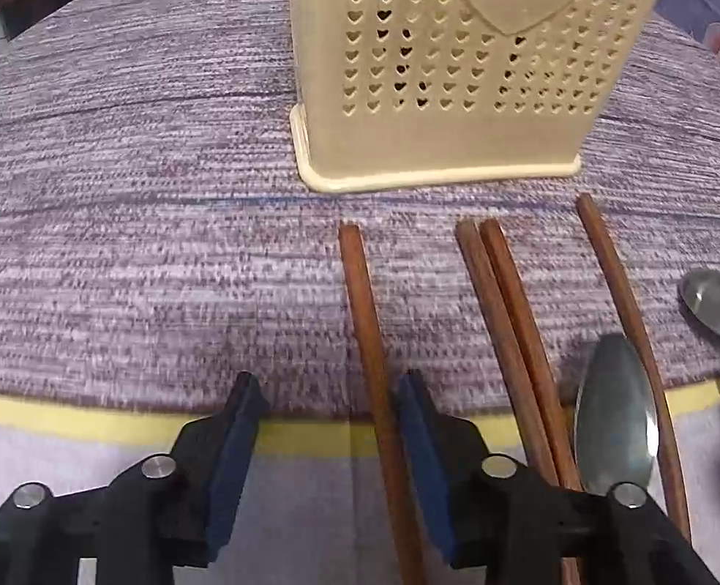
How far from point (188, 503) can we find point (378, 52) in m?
0.131

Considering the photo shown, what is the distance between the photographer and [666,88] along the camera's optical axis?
0.261 metres

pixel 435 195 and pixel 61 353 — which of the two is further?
pixel 435 195

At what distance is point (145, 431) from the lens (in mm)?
118

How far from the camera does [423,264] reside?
0.516 feet

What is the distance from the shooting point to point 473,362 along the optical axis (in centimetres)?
13.9

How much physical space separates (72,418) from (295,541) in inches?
3.09

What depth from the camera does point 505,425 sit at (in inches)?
5.03

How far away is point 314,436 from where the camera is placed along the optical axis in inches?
4.84

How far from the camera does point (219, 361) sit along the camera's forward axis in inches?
5.21

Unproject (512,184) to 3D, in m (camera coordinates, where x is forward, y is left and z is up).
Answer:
(0.183, -0.067, 0.046)

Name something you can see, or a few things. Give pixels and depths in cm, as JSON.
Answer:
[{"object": "round worktop", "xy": [94, 230], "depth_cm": 15.4}, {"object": "cream perforated utensil holder", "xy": [469, 18], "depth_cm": 11.8}]

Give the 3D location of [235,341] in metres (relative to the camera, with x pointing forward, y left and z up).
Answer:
(0.137, 0.039, -0.016)

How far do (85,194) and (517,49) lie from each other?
0.181m

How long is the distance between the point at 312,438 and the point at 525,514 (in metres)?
0.071

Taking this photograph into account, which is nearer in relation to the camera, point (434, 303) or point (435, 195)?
point (434, 303)

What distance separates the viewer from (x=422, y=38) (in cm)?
12.3

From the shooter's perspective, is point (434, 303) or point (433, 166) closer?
point (434, 303)
